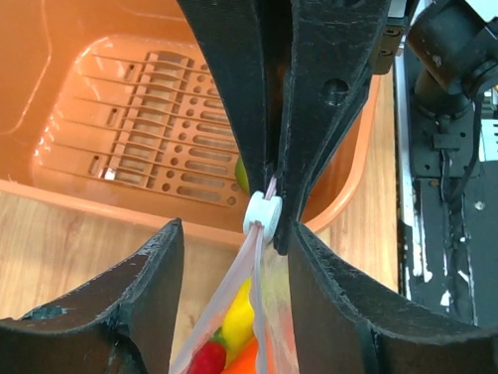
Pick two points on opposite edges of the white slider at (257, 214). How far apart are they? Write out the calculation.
Actual size ≈ 1.2 cm
Endpoints: (246, 211), (278, 220)
Size in pixels = √((278 − 246)² + (220 − 211)²) = 33 px
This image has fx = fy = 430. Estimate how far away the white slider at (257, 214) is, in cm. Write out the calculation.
Depth = focal length × actual size ÷ size in pixels = 430 × 1.2 ÷ 33 = 15.6 cm
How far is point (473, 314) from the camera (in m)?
0.411
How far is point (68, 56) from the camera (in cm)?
53.5
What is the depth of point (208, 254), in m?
0.467
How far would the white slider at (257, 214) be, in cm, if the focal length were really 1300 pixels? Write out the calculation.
Depth = focal length × actual size ÷ size in pixels = 1300 × 1.2 ÷ 33 = 47.3 cm
